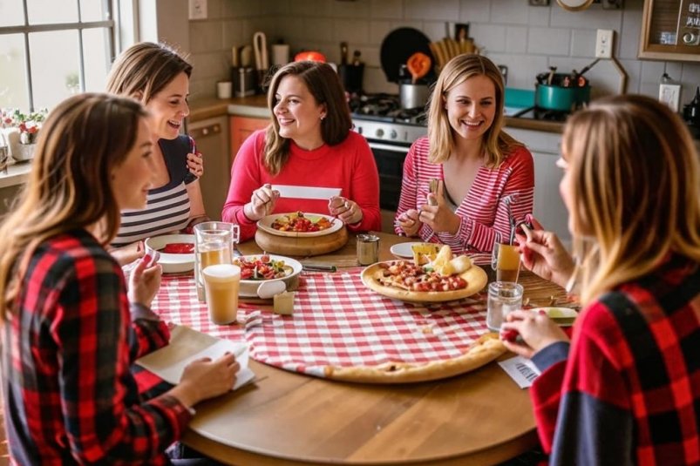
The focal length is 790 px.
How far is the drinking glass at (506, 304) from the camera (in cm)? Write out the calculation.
Endpoints: (498, 281), (498, 332)
Actual span ~ 11.6 cm
Span in the image = 332 - 281 = 51 px
Depth = focal length * actual span / span in the image = 790 * 11.6 / 51 = 179.7 cm
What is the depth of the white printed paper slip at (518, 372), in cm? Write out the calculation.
Endpoints: (503, 360), (529, 387)
Actual span ~ 7.7 cm
Span in the image = sqrt((529 - 503)**2 + (387 - 360)**2) = 37 px
Depth = focal length * actual span / span in the image = 790 * 7.7 / 37 = 164.4 cm
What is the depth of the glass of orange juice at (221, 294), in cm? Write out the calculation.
Endpoints: (222, 263), (222, 325)
Actual span ~ 14.2 cm
Span in the image = 325 - 263 = 62 px
Depth = focal length * actual span / span in the image = 790 * 14.2 / 62 = 180.9 cm
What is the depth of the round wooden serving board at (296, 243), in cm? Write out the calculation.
Endpoints: (255, 242), (348, 240)
Actual span ~ 27.3 cm
Span in the image = sqrt((348 - 255)**2 + (242 - 240)**2) = 93 px
Depth = focal length * actual span / span in the image = 790 * 27.3 / 93 = 231.9 cm
